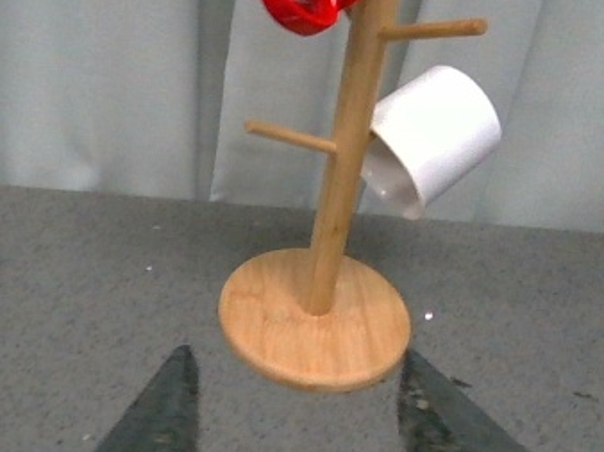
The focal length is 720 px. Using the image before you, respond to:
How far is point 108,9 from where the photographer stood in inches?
19.66

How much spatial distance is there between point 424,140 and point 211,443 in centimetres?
20.8

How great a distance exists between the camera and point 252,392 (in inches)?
17.13

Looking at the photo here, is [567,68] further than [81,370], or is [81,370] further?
[567,68]

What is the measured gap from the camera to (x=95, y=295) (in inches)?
19.02

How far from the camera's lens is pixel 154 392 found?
0.085m

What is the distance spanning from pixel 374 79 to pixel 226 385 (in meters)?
0.201

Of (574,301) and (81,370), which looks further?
(574,301)

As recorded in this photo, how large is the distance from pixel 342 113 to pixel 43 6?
0.820ft

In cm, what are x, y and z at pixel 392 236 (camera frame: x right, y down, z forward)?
(7.2, 0.9, 59.6)

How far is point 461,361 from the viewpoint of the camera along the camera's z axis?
1.594 feet

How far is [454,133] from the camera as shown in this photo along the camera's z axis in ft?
1.363

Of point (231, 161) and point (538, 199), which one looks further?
point (538, 199)

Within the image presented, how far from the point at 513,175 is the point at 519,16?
143 mm

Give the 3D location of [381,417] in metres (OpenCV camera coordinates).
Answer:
(0.047, 0.115, 0.435)

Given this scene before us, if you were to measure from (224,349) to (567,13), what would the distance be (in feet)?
1.114

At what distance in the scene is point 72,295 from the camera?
0.480 metres

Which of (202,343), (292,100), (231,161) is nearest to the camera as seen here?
(202,343)

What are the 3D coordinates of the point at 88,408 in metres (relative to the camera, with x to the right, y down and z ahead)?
(-0.125, 0.107, 0.404)

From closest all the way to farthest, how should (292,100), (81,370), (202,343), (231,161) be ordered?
(81,370) < (202,343) < (292,100) < (231,161)

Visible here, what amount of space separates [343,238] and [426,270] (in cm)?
13.5

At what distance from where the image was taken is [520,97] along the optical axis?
0.570m

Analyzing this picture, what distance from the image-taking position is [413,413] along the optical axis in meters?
0.092
